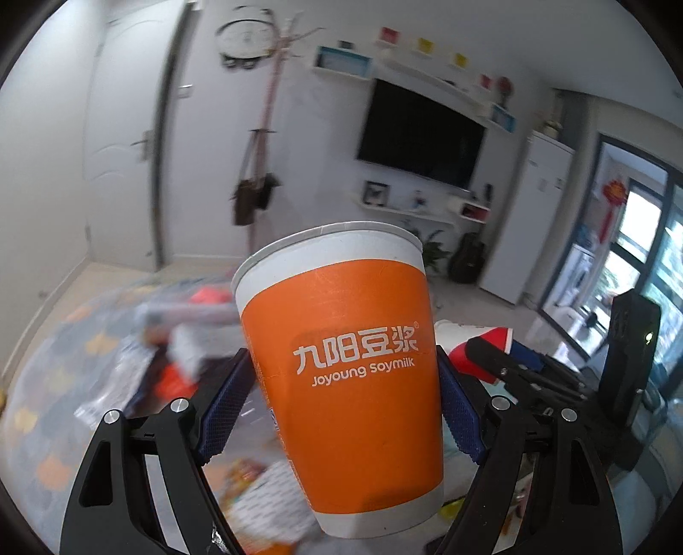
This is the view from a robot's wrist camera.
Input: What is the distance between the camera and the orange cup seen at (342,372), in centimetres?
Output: about 8.0 cm
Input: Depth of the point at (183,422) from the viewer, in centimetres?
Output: about 6.1 cm
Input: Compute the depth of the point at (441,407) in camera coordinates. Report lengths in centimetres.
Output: about 9.2 cm
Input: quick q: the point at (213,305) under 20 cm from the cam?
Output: no
